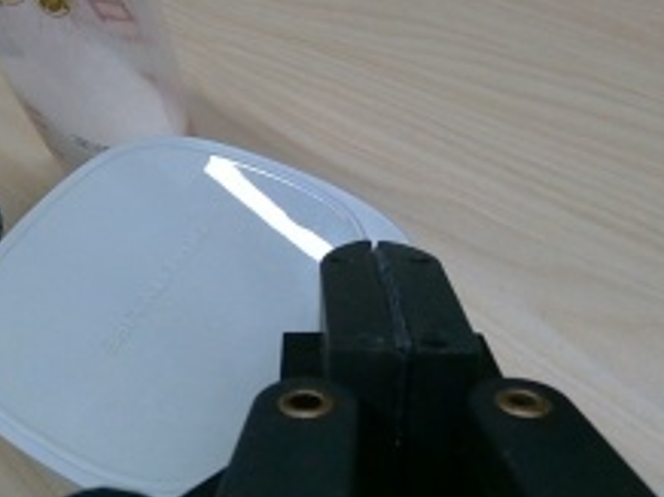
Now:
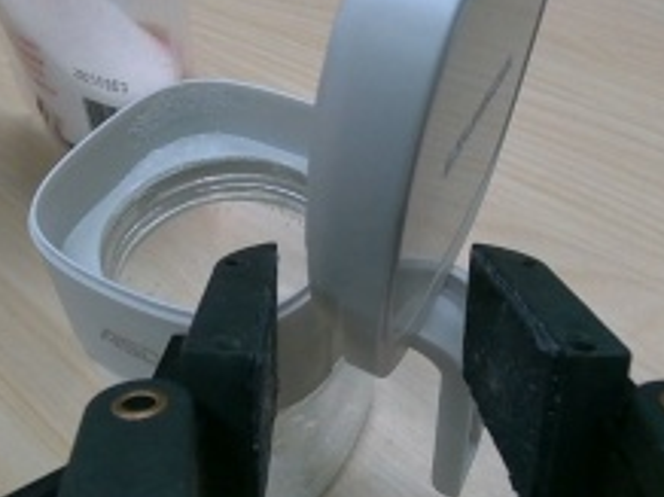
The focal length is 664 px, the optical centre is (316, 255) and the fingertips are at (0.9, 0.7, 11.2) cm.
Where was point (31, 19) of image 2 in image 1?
[30, 87]
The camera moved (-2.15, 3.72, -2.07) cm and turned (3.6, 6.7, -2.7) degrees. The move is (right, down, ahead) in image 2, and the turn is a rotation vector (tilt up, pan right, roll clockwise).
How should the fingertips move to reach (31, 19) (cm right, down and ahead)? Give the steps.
In image 1: (30, 87)
Lens distortion: small
Corrected for the turn = (30, 87) rotated by (-3.6, -6.7, 2.7) degrees = (-54, 107)
Shift in y = 107 - 19 = 88 px
Pixels from centre = 107 - 255 = -148 px
Depth = (focal length · move down - pixels from centre · move ahead) / shift = (664 · 3.72 - (-148) · (-2.07)) / 88 = (2470.08 - 306.36) / 88 = 2163.72 / 88 = 24.6 cm
Right of the camera = (x - centre x) · depth / focal length = (31 - 316) · 24.6 / 664 = -10.6 cm
Down from the camera = (y - centre y) · depth / focal length = (19 - 255) · 24.6 / 664 = -8.7 cm
From the fingertips = (right, down, depth) - fingertips = (-10.6, -8.7, 24.6) - (0.9, 0.7, 11.2) = (-11.5, -9.4, 13.4) cm
Between the fingers? no
